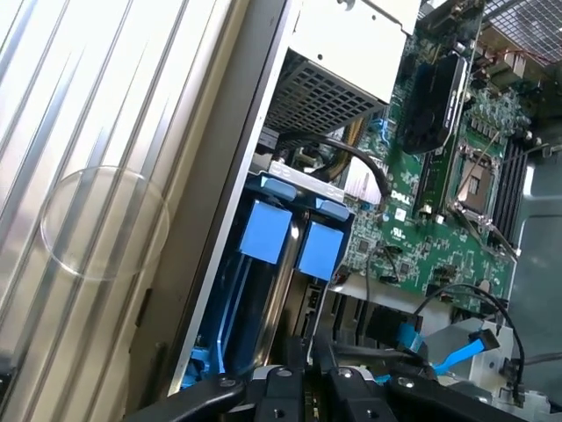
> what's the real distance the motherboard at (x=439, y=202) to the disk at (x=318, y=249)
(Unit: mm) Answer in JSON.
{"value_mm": 232}
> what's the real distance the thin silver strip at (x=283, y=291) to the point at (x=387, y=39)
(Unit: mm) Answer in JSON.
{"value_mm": 148}
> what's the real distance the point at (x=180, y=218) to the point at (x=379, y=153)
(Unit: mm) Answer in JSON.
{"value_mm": 220}
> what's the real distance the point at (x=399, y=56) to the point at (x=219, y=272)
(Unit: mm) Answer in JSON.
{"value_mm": 156}
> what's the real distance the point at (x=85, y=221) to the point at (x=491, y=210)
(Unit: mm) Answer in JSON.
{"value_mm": 451}
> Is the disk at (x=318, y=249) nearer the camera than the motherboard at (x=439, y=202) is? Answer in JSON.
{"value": true}
